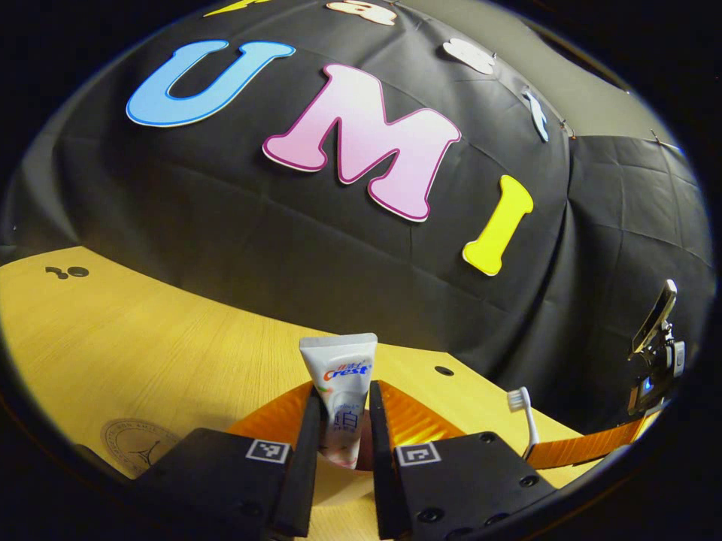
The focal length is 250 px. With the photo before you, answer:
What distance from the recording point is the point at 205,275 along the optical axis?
402mm

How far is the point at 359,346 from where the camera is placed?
0.109 m

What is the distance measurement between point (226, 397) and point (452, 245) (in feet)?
1.755

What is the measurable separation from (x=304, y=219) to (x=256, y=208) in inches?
3.51

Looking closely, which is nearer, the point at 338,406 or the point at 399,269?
the point at 338,406

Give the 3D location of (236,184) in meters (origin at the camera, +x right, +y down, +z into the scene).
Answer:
(-0.212, -0.170, 0.352)

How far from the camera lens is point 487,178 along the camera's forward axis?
0.508 metres

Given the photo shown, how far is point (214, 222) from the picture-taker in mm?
367

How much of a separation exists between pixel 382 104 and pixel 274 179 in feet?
0.923

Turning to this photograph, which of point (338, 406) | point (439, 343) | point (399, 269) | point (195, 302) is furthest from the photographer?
point (439, 343)

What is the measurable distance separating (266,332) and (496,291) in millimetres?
618

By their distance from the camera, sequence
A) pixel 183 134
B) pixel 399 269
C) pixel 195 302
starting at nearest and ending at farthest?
pixel 183 134 < pixel 195 302 < pixel 399 269

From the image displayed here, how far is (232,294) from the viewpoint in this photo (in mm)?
433

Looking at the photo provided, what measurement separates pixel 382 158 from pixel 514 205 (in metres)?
0.408

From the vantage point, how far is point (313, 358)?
105mm

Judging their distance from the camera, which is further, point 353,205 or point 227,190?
point 353,205

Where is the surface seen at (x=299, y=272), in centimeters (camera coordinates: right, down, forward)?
(-11.6, 0.4, 44.8)

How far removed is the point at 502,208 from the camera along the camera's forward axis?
0.542 metres

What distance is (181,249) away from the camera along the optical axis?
366 millimetres

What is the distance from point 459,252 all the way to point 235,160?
0.523 metres

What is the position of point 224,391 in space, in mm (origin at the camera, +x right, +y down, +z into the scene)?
(-153, 154, 207)

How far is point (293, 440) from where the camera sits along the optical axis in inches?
2.77

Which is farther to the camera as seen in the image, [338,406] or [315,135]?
[315,135]
